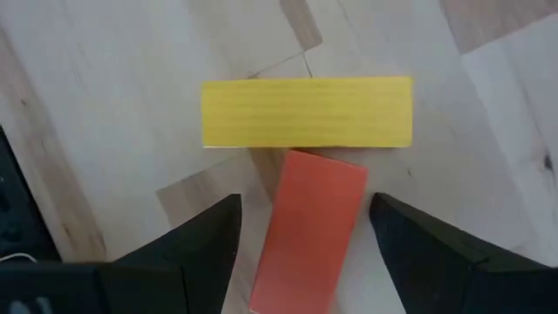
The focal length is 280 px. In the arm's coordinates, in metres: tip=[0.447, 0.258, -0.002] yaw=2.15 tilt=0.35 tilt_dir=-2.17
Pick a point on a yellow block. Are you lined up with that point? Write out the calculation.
Yellow block: pixel (302, 112)
Where the gripper would land: (309, 207)
Error right in the image ≈ -0.002 m
Error up in the image ≈ 0.034 m
Image right, in the arm's axes = (cos(yaw), sin(yaw)) = (cos(2.15), sin(2.15)) = (-0.547, 0.837)
Image up, in the arm's axes = (-sin(yaw), cos(yaw)) = (-0.837, -0.547)
Move = error right × image right + error up × image up = -0.002 × (-0.547, 0.837) + 0.034 × (-0.837, -0.547) = (-0.027, -0.020) m
Goal = tip + move = (0.447, 0.258) + (-0.027, -0.020) = (0.420, 0.238) m
Distance to move = √((-0.027)² + (-0.020)²) = 0.034 m
Lined up (within 0.02 m)? 0.034 ≥ 0.02, so no
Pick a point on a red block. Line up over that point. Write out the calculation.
Red block: pixel (320, 191)
Where the gripper would land: (309, 207)
Error right in the image ≈ 0.004 m
Error up in the image ≈ 0.009 m
Image right, in the arm's axes = (cos(yaw), sin(yaw)) = (cos(2.15), sin(2.15)) = (-0.547, 0.837)
Image up, in the arm's axes = (-sin(yaw), cos(yaw)) = (-0.837, -0.547)
Move = error right × image right + error up × image up = 0.004 × (-0.547, 0.837) + 0.009 × (-0.837, -0.547) = (-0.010, -0.002) m
Goal = tip + move = (0.447, 0.258) + (-0.010, -0.002) = (0.437, 0.256) m
Distance to move = √((-0.010)² + (-0.002)²) = 0.010 m
Already lined up (within 0.02 m)? 0.010 < 0.02, so yes
